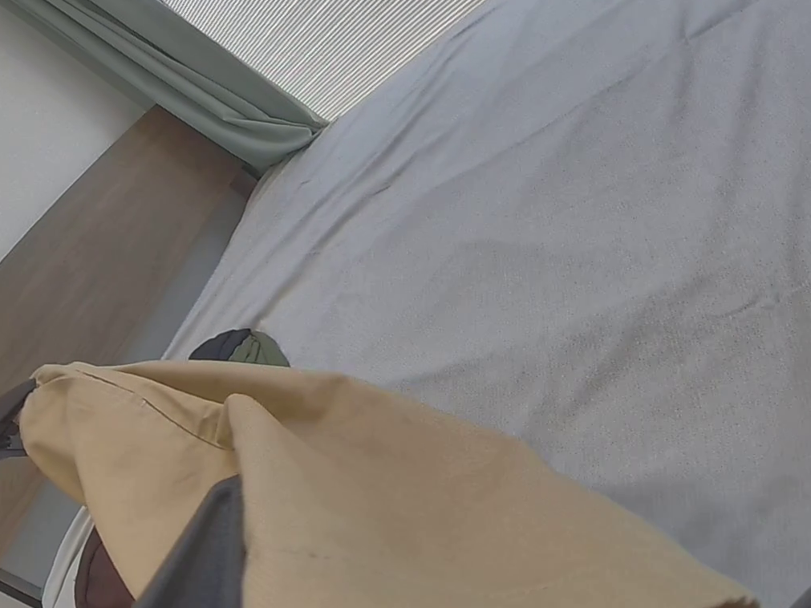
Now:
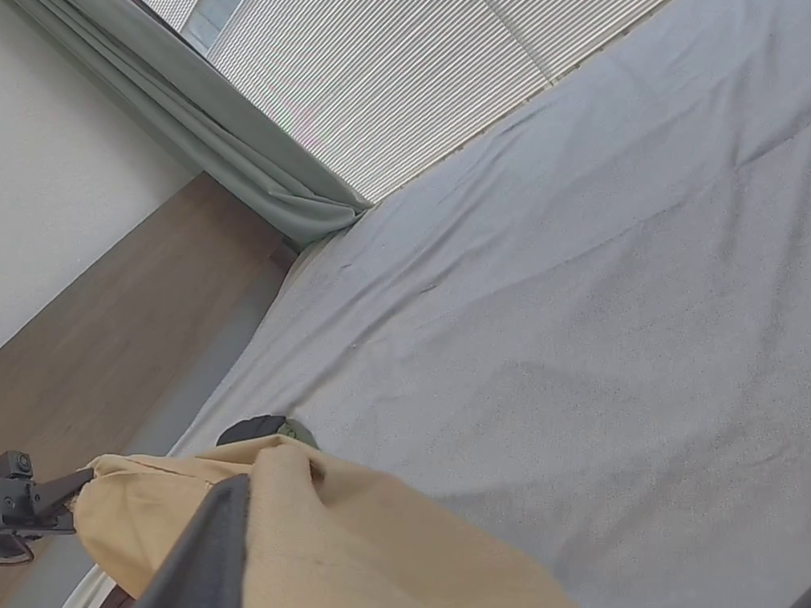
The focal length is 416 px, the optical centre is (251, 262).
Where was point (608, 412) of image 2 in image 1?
[564, 278]
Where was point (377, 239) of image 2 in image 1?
[334, 151]
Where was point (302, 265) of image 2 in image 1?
[263, 188]
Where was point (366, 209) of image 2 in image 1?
[323, 127]
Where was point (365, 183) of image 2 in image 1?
[322, 103]
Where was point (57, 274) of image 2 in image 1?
[15, 222]
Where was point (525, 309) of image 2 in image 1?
[476, 193]
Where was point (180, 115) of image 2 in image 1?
[125, 48]
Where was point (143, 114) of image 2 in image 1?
[88, 51]
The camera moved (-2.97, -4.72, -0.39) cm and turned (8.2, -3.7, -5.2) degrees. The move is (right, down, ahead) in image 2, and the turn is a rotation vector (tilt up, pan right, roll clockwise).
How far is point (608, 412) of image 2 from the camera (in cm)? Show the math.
In image 1: (564, 278)
Lens distortion: too large to triangulate
Depth ~ 26.1 cm
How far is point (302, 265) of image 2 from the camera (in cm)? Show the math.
In image 1: (263, 188)
Lens distortion: small
Corrected for the turn = (263, 188) rotated by (-8.2, 3.7, 5.2) degrees = (294, 251)
Disparity in y = 251 - 265 = -14 px
Pixels from centre = 251 - 262 = -11 px
Depth = (focal length * move down - pixels from centre * move ahead) / disparity = (416 * (-4.72) - (-11) * (-0.39)) / (-14) = (-1963.52 - 4.29) / (-14) = -1967.81 / (-14) = 140.6 cm
